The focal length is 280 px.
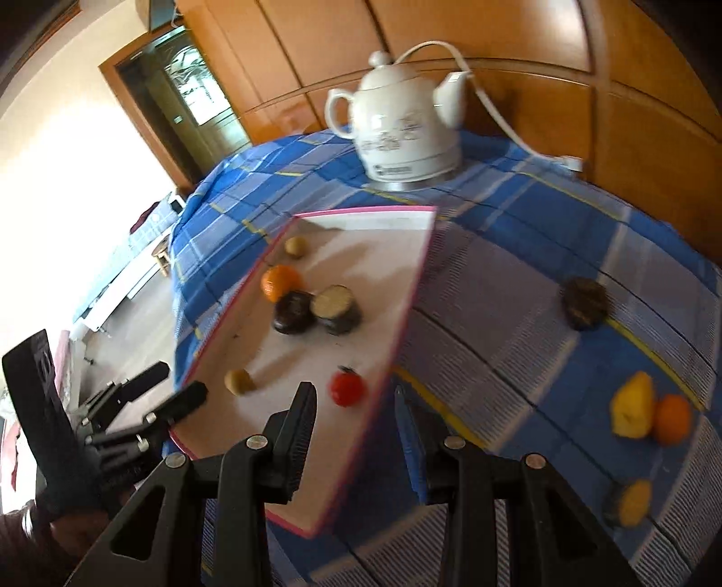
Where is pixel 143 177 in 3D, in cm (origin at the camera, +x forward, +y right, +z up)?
(186.2, -206.4, 134.7)

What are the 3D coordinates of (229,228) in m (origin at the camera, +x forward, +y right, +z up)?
(0.490, -0.249, 0.172)

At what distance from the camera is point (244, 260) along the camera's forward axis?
1.185 ft

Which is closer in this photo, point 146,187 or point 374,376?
point 374,376

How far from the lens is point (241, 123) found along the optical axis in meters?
1.167

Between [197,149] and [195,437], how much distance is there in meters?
4.571

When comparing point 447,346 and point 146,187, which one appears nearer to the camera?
point 447,346

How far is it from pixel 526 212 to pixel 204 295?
1.367ft

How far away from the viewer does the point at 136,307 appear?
180.1cm

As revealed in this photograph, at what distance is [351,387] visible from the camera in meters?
0.182

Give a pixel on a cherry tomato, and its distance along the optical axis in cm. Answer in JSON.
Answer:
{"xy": [347, 388], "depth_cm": 18.2}

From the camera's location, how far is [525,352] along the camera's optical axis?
178 millimetres

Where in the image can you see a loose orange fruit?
(673, 420)

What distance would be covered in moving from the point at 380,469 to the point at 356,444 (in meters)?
0.034

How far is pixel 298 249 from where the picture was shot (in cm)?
31.5

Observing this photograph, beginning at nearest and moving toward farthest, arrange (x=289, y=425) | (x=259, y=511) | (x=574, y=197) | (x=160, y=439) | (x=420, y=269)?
(x=259, y=511)
(x=289, y=425)
(x=160, y=439)
(x=420, y=269)
(x=574, y=197)

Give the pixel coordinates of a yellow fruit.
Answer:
(634, 411)

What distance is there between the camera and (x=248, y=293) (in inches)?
11.61

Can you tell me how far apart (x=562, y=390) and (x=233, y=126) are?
188.63 inches

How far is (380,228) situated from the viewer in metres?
0.304
